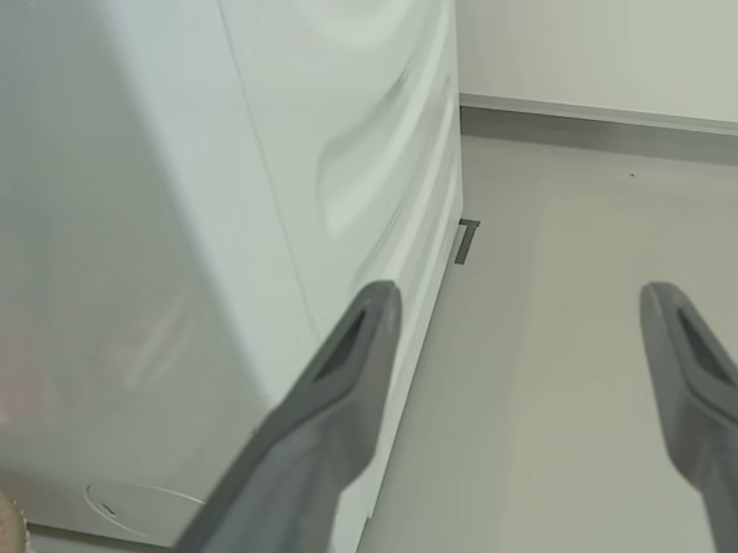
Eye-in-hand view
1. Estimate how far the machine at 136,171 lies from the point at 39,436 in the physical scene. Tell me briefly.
9.3 inches or so.
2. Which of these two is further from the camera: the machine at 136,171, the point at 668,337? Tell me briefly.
The machine at 136,171 is the farther one.
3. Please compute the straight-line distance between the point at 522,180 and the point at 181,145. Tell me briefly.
Just about 26.8 inches.
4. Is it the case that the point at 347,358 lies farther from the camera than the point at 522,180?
no
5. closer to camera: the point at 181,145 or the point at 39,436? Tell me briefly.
It looks like the point at 181,145 is nearer.
